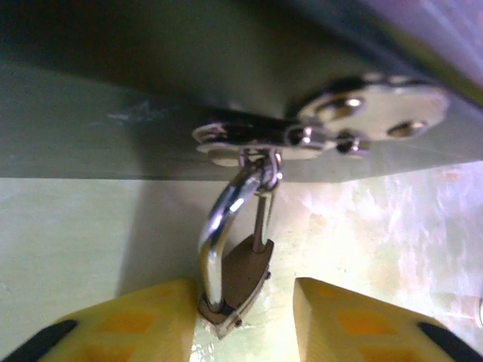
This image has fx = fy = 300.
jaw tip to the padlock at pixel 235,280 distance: 0.004 m
